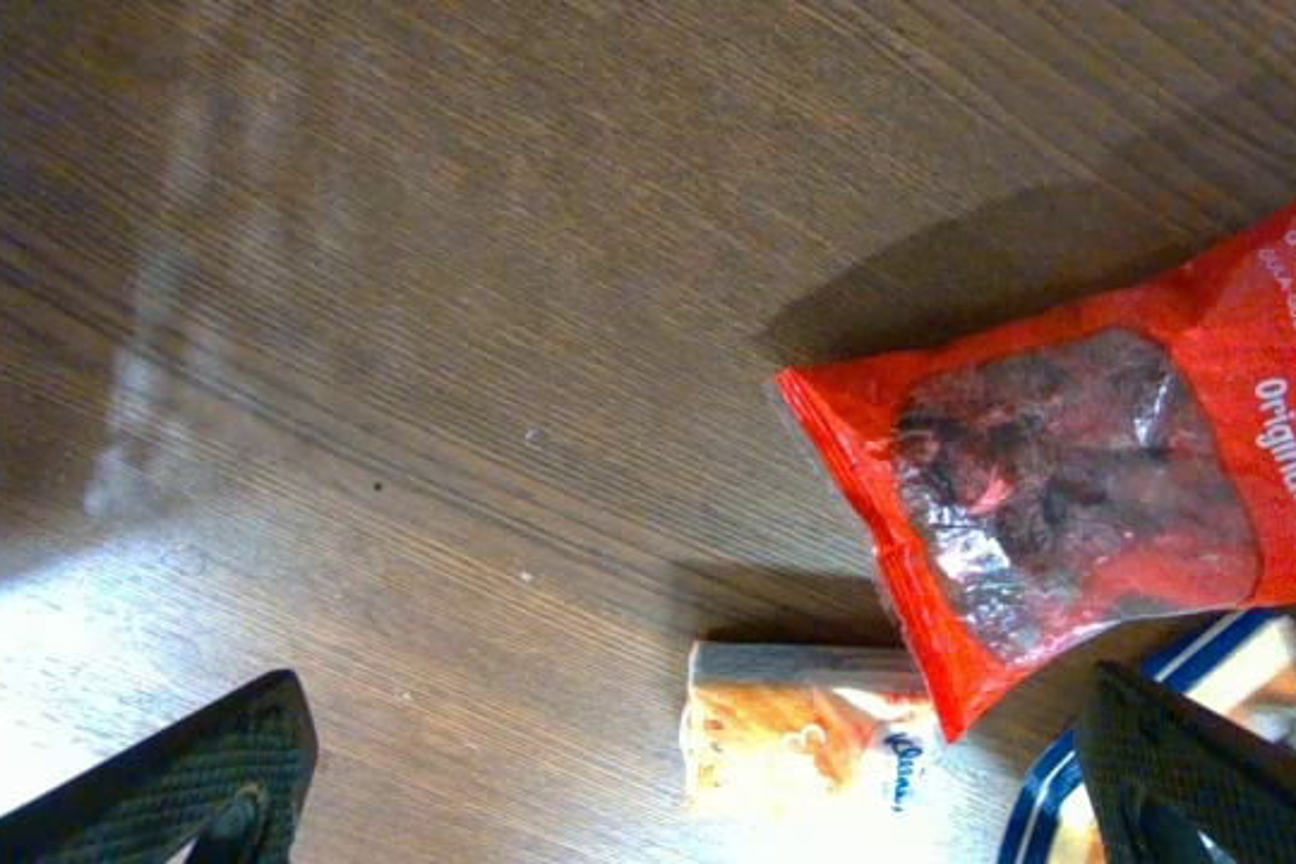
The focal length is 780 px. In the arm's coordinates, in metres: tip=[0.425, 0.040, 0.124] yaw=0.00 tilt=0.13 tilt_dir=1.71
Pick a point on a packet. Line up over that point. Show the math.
Packet: pixel (807, 735)
Where the gripper would land: (706, 400)
Error right in the picture ≈ 0.031 m
Error up in the picture ≈ -0.090 m
Picture right, in the arm's axes = (cos(yaw), sin(yaw)) = (cos(0.00), sin(0.00)) = (1.000, 0.000)
Picture up, in the arm's axes = (-sin(yaw), cos(yaw)) = (0.000, 1.000)
Move = error right × picture right + error up × picture up = 0.031 × (1.000, 0.000) + (-0.090) × (0.000, 1.000) = (0.031, -0.090) m
Target = tip + move = (0.425, 0.040) + (0.031, -0.090) = (0.456, -0.050) m
Distance to move = √(0.031² + (-0.090)²) = 0.095 m
Lined up already (within 0.02 m)? 0.095 ≥ 0.02, so no
